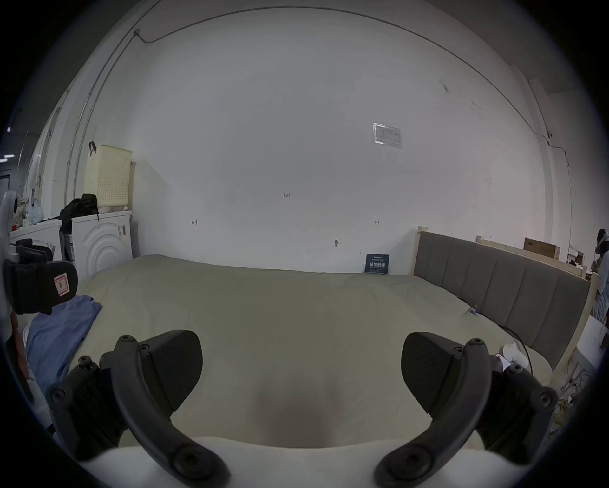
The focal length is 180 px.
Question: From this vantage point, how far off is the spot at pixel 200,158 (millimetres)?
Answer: Depth: 1005 mm.

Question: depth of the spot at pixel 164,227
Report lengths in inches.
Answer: The camera is 42.3 in from the spot at pixel 164,227.

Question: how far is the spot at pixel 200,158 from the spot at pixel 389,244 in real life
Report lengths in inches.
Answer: Around 56.2 in, point to point.

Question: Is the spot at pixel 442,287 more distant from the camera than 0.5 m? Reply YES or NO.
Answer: YES

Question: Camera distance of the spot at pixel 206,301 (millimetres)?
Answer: It's roughly 613 mm from the lens.

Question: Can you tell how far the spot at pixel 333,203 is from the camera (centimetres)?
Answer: Close to 110.5 cm.

